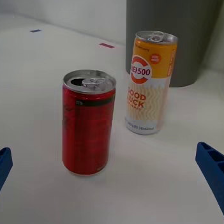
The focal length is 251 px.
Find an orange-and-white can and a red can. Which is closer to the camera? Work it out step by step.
Orange-and-white can: at (150, 81), depth ≈ 30.8 cm
Red can: at (87, 122), depth ≈ 23.6 cm
Depths: 23.6 < 30.8
Answer: red can
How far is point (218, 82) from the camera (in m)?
0.531
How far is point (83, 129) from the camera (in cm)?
24.0
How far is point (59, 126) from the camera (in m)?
0.351
